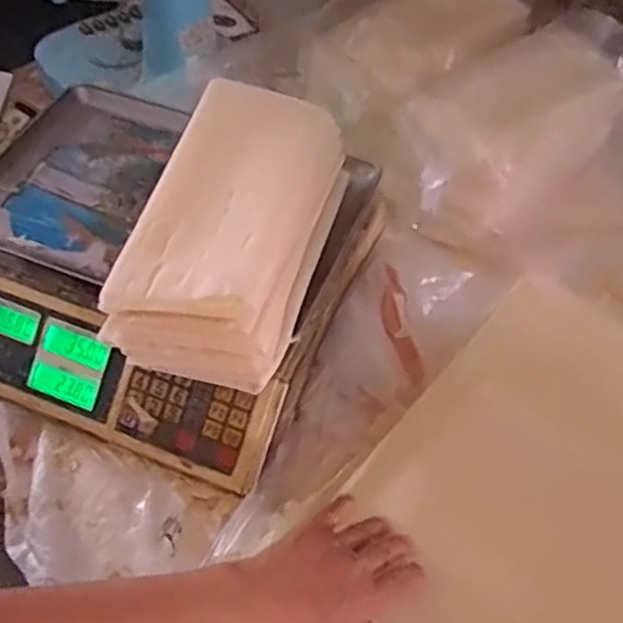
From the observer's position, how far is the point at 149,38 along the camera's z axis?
84.3 centimetres

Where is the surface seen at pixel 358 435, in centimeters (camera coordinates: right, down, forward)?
(4.1, 10.7, 63.0)

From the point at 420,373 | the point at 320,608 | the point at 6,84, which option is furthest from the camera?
the point at 6,84

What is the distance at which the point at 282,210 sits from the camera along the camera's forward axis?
538 millimetres

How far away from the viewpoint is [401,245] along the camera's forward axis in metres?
0.766

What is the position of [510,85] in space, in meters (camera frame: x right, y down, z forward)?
(0.195, -0.222, 0.739)

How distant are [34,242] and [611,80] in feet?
2.031

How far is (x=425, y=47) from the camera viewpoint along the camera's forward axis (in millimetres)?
801

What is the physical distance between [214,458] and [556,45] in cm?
54.7

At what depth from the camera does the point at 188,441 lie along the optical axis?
578 millimetres

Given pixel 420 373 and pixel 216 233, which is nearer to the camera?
pixel 216 233

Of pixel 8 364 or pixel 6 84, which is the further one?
pixel 6 84

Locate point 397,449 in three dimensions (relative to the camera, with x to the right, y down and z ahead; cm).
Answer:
(7.0, 11.3, 59.6)

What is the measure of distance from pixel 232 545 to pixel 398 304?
290 mm

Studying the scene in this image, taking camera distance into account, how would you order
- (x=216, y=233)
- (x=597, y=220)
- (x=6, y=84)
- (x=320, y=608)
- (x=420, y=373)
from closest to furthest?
(x=320, y=608)
(x=216, y=233)
(x=420, y=373)
(x=597, y=220)
(x=6, y=84)

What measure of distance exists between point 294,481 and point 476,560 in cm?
15.7

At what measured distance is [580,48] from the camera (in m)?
0.784

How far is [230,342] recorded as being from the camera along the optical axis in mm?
492

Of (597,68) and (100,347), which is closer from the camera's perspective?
(100,347)

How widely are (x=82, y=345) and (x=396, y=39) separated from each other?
46.3cm

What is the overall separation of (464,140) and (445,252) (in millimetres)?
123

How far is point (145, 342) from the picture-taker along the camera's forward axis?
525 millimetres

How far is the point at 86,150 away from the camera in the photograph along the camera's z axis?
0.710 meters
